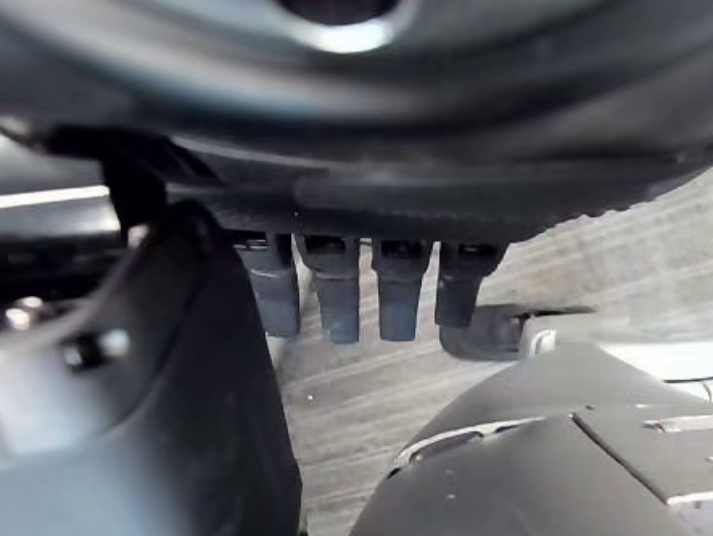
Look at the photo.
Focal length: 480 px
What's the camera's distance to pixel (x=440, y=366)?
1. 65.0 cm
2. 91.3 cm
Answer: 1
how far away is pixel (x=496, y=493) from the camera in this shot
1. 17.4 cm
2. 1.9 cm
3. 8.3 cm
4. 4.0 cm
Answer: 3
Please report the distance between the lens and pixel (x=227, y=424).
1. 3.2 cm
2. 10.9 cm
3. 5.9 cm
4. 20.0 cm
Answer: 3
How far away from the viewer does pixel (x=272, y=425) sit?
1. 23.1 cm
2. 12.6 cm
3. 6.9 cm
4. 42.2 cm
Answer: 3
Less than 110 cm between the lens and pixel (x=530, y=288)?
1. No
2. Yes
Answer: 2
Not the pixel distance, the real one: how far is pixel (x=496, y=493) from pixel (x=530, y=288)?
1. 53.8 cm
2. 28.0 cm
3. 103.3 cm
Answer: 1
